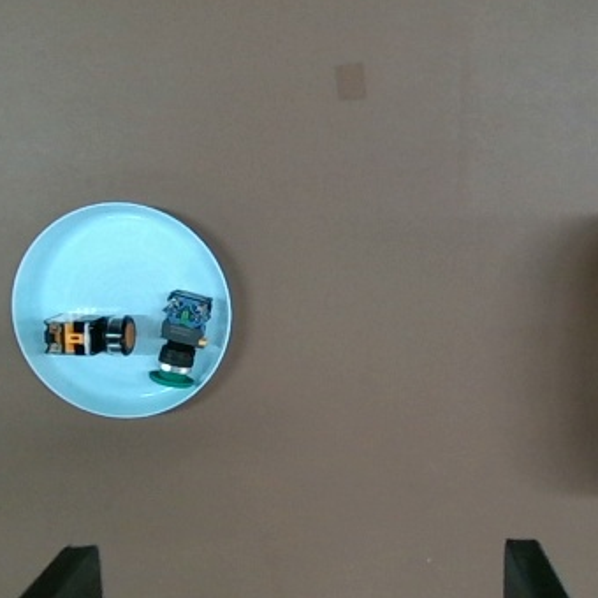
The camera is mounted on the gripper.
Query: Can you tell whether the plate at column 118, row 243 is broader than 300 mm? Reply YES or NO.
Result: NO
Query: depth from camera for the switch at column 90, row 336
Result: 55.7 cm
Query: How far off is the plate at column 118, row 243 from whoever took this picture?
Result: 58.3 cm
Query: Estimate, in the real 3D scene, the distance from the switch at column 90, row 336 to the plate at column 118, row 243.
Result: 8.4 cm
